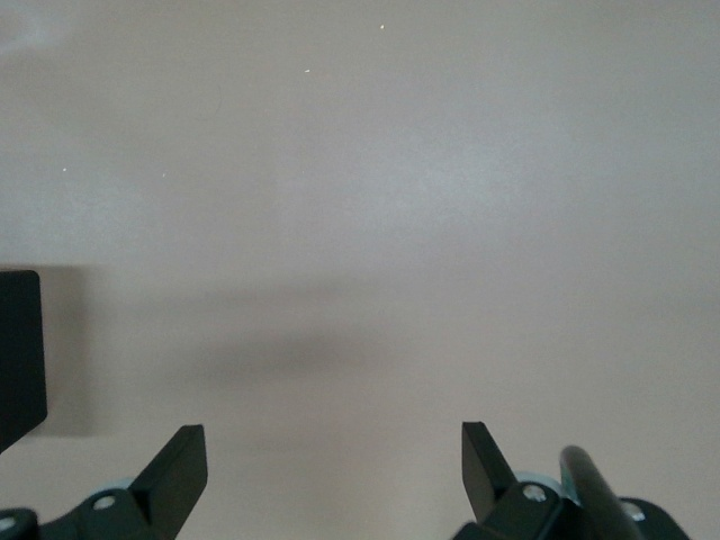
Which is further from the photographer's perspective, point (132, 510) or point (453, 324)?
point (453, 324)

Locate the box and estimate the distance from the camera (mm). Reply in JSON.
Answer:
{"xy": [19, 350], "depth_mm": 565}

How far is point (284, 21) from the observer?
571mm

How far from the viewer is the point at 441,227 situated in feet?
1.955

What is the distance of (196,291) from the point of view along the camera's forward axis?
61.3 cm

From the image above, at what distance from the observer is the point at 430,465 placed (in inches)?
24.94

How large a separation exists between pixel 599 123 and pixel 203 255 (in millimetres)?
567

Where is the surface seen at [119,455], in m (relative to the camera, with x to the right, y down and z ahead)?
(-0.362, 0.273, 0.642)

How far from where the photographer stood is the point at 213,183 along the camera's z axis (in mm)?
596

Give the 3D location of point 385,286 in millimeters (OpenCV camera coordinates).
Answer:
(31, 20, 606)

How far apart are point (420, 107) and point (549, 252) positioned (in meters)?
0.264

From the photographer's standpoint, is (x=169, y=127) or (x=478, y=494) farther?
(x=169, y=127)

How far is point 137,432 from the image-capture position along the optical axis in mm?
638

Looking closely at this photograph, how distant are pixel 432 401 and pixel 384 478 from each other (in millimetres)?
138

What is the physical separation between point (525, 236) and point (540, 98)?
18.4cm

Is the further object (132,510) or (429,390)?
(429,390)

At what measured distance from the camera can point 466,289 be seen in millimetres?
604

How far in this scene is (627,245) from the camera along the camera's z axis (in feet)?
1.945
